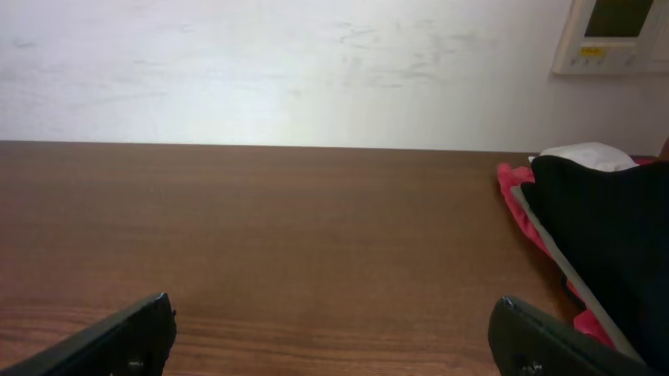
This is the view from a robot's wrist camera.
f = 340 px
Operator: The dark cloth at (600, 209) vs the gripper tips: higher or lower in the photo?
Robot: higher
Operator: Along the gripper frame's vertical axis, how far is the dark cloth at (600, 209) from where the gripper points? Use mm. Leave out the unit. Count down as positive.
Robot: +106
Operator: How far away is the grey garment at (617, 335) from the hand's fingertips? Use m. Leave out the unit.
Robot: 0.290
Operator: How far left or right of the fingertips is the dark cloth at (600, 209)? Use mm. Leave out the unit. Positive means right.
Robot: +296
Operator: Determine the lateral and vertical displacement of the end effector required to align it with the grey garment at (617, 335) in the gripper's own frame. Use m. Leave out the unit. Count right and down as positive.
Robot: (+0.222, +0.143)
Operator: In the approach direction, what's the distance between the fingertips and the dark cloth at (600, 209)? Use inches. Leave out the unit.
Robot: 10.2
